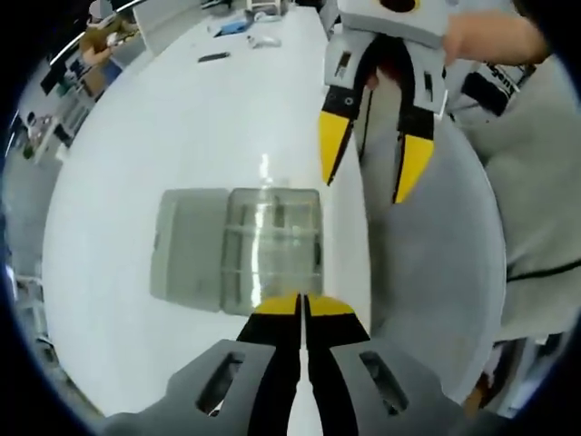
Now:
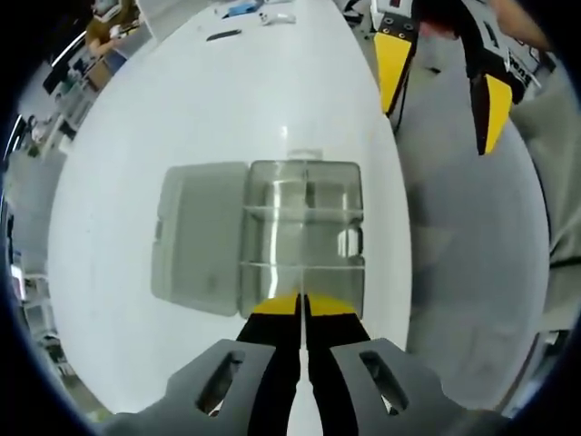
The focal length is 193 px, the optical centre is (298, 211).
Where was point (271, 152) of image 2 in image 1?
[249, 179]
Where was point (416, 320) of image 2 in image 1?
[378, 323]
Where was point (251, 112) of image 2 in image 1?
[234, 140]
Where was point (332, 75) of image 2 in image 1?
[308, 104]
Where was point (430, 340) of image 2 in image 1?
[392, 341]
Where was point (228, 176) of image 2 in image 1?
[214, 199]
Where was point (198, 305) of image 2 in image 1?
[189, 304]
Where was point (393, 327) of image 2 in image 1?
hidden
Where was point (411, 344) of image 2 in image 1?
hidden
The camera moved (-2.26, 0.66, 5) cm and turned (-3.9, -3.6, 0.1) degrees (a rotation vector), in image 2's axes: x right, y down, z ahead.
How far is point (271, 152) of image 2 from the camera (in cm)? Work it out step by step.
Match in image 1: (249, 179)
Lens distortion: small
With the camera's turn undone = (249, 179) rotated by (3.9, 3.6, -0.1) degrees = (261, 166)
Disparity in y = 166 - 152 = 14 px
Pixels from centre = 166 - 211 = -45 px
Depth = (focal length * move down - pixels from centre * move ahead) / disparity = (193 * 0.66 - (-45) * 5) / 14 = (127.38 - (-225)) / 14 = 352.38 / 14 = 25.2 cm
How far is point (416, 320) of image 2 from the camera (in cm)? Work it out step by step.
Match in image 1: (378, 323)
Lens distortion: too large to triangulate
Depth by eye: about 20.4 cm
